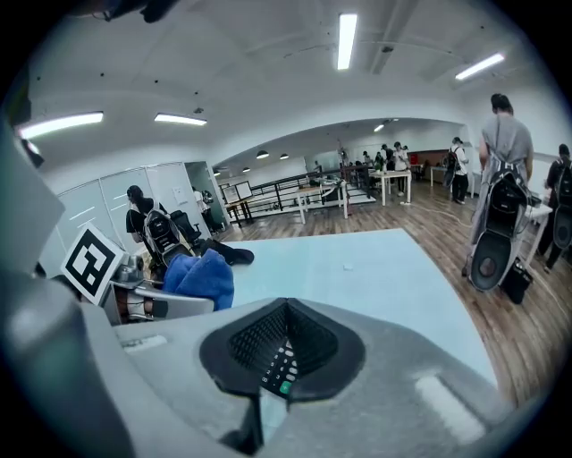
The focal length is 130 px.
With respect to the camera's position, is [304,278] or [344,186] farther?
[344,186]

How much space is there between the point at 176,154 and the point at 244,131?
6.614 feet

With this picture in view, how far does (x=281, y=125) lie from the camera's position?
9.965 feet

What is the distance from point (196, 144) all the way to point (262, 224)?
3.357 meters

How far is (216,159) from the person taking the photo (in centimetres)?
382.0

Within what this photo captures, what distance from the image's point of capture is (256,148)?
11.922ft

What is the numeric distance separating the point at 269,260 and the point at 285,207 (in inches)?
154.50

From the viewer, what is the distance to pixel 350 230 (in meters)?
2.234

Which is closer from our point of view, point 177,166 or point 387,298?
point 387,298

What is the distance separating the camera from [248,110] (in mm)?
2974

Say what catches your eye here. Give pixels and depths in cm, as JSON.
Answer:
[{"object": "blue cloth", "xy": [201, 278], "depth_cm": 14.7}]

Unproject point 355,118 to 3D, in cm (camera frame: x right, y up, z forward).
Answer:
(166.1, 279.2, 257.2)

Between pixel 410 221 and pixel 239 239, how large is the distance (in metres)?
3.542

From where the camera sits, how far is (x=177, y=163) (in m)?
2.833

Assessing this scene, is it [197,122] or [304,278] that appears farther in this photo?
[197,122]

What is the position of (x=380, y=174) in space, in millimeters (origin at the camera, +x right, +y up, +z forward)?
(2251, 1374, 2794)

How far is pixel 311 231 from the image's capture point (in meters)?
2.535

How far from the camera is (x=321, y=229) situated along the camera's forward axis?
8.228 feet
